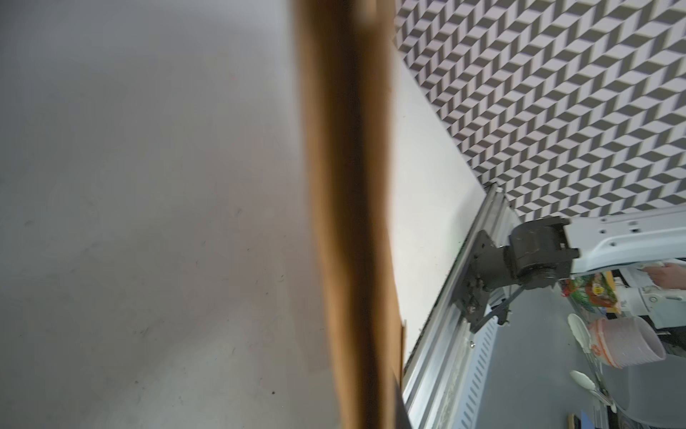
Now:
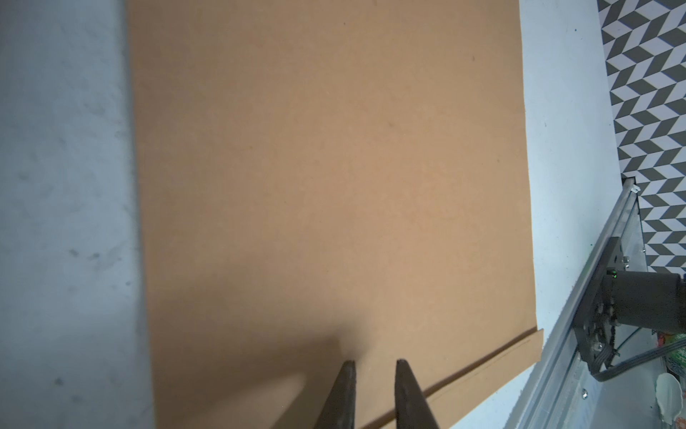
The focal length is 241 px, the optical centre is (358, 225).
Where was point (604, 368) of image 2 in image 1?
[485, 323]
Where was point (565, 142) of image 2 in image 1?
[412, 186]
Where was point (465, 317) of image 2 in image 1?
[343, 312]
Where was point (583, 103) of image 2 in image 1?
[424, 155]
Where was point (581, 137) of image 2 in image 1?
[428, 177]
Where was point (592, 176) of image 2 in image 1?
[447, 196]
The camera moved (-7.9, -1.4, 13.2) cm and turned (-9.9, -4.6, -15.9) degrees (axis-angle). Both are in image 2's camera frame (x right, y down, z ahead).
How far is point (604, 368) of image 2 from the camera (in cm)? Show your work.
Same point in image 1: (485, 323)
Lens distortion: small, but non-square pixels can throw off triangulation
Depth by eye ≈ 27.3 cm
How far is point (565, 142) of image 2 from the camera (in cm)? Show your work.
Same point in image 1: (412, 186)
Lens distortion: small
Without the rotation = (412, 186) rotated by (9.9, 4.6, 15.9) degrees = (450, 161)
Parallax in x = 450 − 565 = -115 px
Pixels from centre = 450 − 358 = 92 px
Depth = (focal length × move right − pixels from centre × move ahead) / parallax = (241 × (-7.9) − 92 × 13.2) / (-115) = (-1903.9 − 1214.4) / (-115) = -3118.3 / (-115) = 27.1 cm
